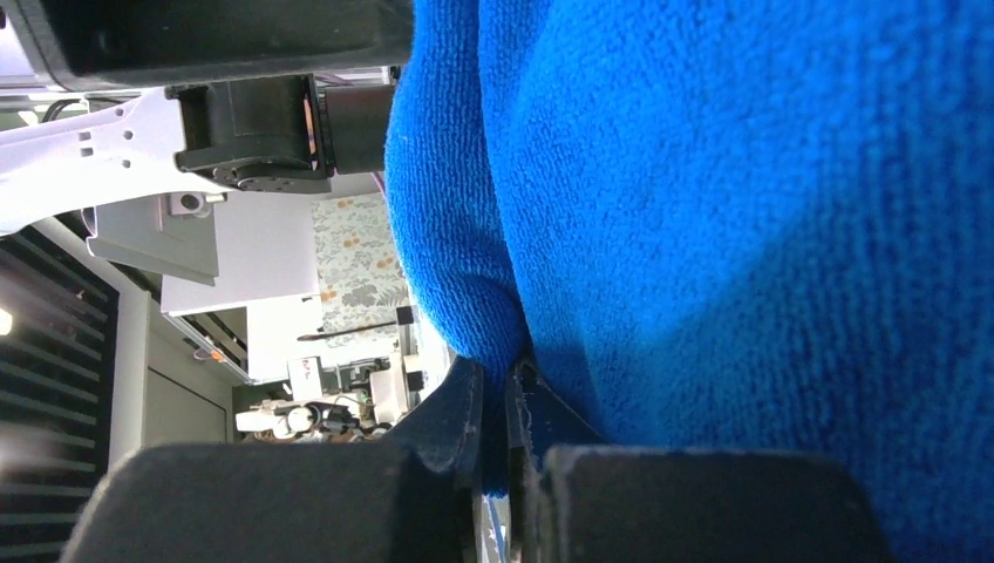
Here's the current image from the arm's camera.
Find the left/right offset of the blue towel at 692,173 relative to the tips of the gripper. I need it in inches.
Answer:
right by 1.0
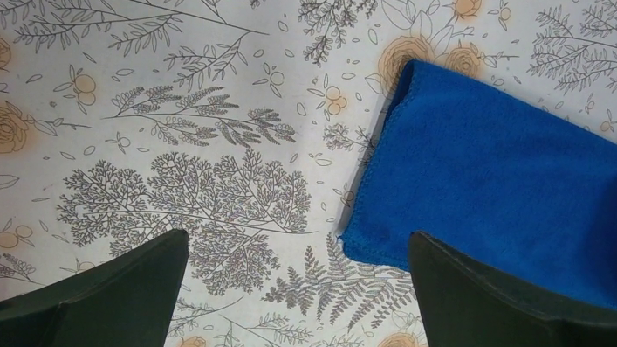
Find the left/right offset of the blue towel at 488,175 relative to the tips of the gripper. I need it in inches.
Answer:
right by 5.5
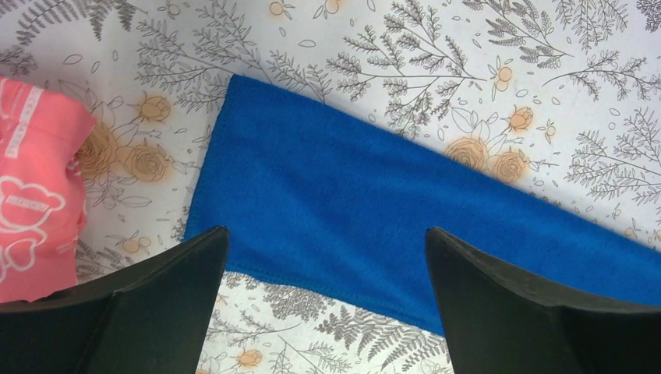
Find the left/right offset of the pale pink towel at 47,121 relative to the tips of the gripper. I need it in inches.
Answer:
left by 5.8
